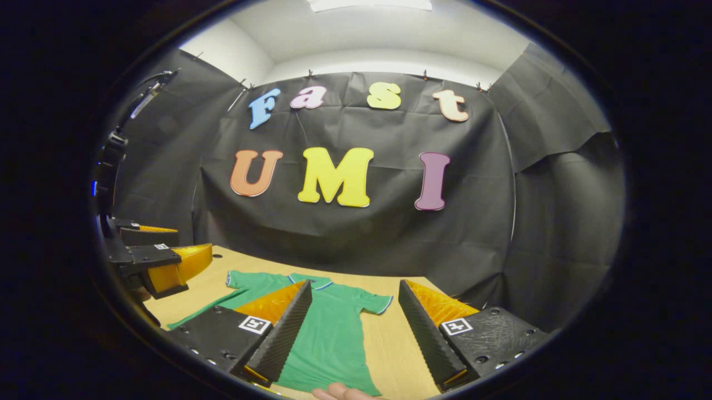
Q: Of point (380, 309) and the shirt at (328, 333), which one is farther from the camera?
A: That would be point (380, 309).
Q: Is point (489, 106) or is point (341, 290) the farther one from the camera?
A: Looks like point (489, 106).
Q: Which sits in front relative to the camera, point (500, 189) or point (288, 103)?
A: Closer: point (500, 189)
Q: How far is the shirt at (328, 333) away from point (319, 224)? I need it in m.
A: It comes to 0.548 metres.
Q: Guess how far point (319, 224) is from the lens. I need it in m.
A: About 0.794 metres.
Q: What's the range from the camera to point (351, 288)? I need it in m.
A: The camera is 0.602 metres from point (351, 288).
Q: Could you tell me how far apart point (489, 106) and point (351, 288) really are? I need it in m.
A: approx 1.427 metres
